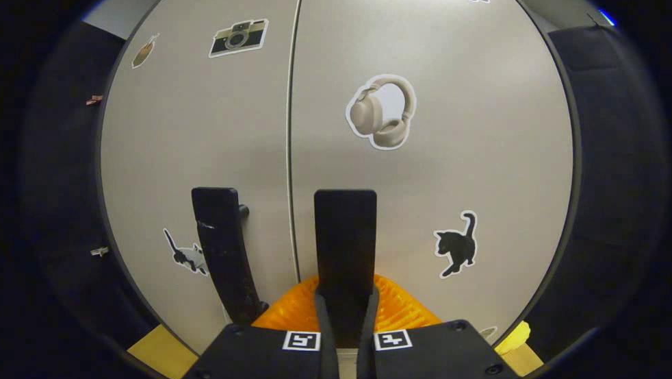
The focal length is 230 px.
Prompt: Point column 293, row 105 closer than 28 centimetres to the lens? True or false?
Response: True

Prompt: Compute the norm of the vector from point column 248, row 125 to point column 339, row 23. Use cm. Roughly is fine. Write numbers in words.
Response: Eleven centimetres

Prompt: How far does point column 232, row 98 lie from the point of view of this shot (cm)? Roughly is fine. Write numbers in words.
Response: Thirteen centimetres

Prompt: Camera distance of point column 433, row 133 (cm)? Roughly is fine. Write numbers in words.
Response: Twelve centimetres

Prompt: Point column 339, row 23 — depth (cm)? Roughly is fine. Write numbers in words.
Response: Twelve centimetres

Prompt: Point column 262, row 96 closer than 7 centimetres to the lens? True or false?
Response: False

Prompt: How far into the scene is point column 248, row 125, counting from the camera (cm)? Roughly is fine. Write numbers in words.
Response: Thirteen centimetres

